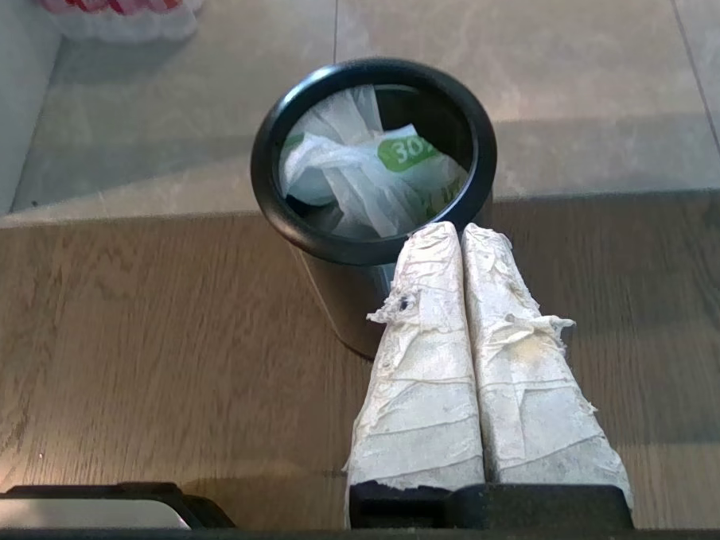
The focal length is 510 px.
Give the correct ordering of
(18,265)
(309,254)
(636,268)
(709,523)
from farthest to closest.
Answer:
(18,265), (636,268), (709,523), (309,254)

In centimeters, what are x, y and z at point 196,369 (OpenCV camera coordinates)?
(-22.7, 14.0, 74.5)

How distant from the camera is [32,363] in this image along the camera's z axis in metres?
0.783

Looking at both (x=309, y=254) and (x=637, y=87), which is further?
(x=637, y=87)

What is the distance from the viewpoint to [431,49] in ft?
2.991

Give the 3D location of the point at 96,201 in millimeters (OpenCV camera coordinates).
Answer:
(-422, -110, 877)

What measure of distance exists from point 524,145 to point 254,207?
17.44 inches

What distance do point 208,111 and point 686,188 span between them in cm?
79.6

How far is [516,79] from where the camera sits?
0.863 m

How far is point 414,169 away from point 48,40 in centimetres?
86.3

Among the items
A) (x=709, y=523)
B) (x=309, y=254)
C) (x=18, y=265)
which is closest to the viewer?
(x=309, y=254)

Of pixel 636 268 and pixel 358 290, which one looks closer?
pixel 358 290

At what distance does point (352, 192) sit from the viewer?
44.6cm

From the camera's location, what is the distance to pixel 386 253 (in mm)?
399

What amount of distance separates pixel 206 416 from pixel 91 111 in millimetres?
591

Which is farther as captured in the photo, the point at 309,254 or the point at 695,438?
the point at 695,438

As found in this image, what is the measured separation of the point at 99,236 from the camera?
0.851 m

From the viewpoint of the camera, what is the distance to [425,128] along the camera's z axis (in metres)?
0.501

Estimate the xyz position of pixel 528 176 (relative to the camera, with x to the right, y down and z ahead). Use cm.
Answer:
(26.5, -14.8, 78.8)

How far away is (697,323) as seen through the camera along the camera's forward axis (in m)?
0.670

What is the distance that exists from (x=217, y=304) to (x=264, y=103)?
0.366 meters

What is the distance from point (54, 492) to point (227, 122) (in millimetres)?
618

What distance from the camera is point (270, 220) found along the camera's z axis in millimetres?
435
